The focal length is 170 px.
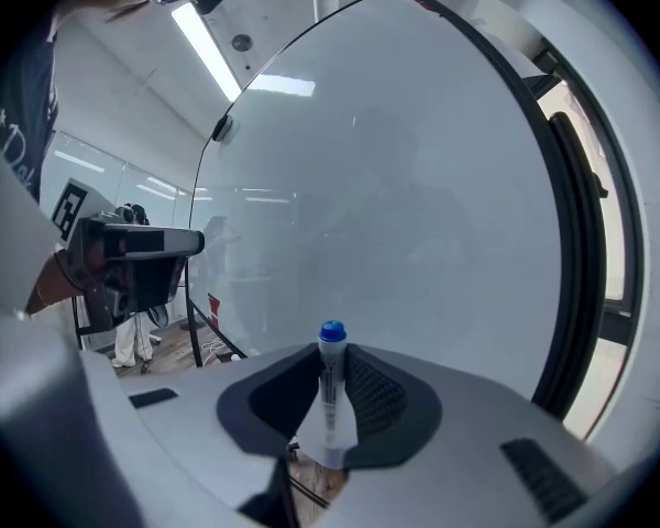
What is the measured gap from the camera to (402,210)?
0.414ft

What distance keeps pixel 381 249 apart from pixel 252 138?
1.277 feet

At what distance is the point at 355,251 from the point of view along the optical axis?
152 mm

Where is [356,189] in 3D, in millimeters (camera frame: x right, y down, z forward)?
(26, -72, 151)

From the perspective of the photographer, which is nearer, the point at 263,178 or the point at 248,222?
the point at 263,178

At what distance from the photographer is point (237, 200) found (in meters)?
0.322

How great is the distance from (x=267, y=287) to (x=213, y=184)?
1.595ft

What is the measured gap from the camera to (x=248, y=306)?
0.284 m

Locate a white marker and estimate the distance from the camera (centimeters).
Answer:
[330,395], 10.1 centimeters

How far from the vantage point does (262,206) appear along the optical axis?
0.254 m

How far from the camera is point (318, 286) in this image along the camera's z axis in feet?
0.593

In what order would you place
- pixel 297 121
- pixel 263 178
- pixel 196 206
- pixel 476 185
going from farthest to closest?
pixel 196 206, pixel 263 178, pixel 297 121, pixel 476 185

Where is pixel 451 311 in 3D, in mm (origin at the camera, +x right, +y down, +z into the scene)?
(90, 35, 104)

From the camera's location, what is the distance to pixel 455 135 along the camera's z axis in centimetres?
9.4

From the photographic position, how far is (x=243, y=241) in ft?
0.963

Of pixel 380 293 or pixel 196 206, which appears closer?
pixel 380 293

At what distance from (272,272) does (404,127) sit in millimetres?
236

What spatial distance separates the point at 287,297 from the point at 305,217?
4.18 inches
